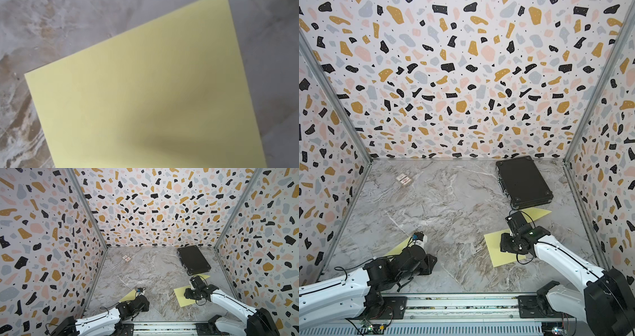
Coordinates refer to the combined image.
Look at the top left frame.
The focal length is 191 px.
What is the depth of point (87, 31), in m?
0.129
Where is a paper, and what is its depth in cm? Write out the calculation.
Location: (151, 113)
Edge pixels: (54, 163), (255, 116)
Span in the image = √((255 − 54)² + (163 − 116)²) = 206 px
Real span ≈ 14.6 cm
Distance = focal length × real span ÷ span in the image = 191 × 14.6 ÷ 206 = 13.5 cm
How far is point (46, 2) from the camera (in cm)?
13.4
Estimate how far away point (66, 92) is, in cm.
14.0
